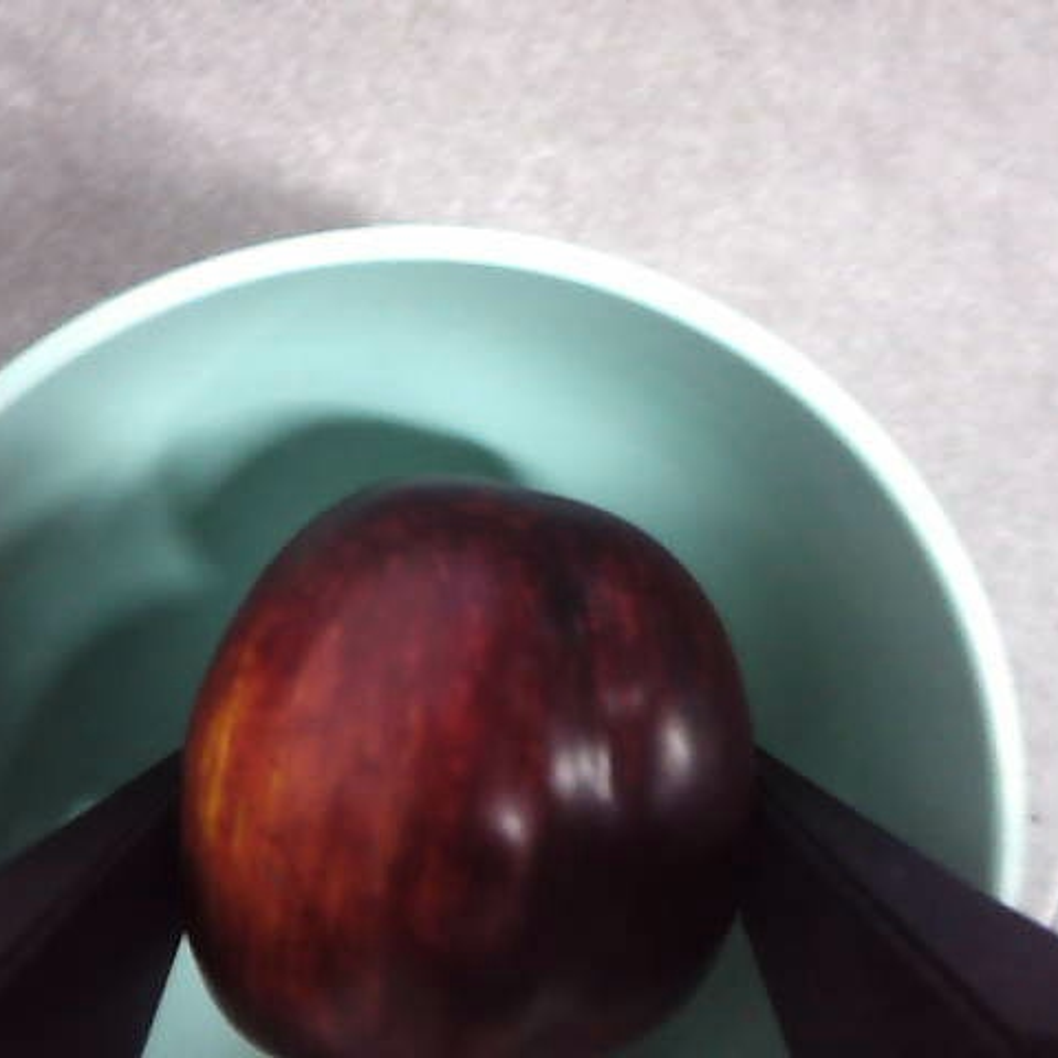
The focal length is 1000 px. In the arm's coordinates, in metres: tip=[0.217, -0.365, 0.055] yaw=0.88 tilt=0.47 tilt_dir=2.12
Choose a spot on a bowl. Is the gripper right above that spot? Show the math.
Bowl: at (16, 618)
Where the gripper would land: (474, 770)
Error right in the image: about -0.053 m
Error up in the image: about 0.020 m
Image right, in the arm's axes = (cos(yaw), sin(yaw)) = (cos(0.88), sin(0.88)) = (0.637, 0.771)
Image up, in the arm's axes = (-sin(yaw), cos(yaw)) = (-0.771, 0.637)
Move = error right * image right + error up * image up = -0.053 * (0.637, 0.771) + 0.020 * (-0.771, 0.637) = (-0.049, -0.028) m
New position = tip + move = (0.217, -0.365) + (-0.049, -0.028) = (0.168, -0.393) m
Distance to move = sqrt((-0.049)^2 + (-0.028)^2) = 0.056 m
Lined up (within 0.02 m)? 0.056 >= 0.02, so no
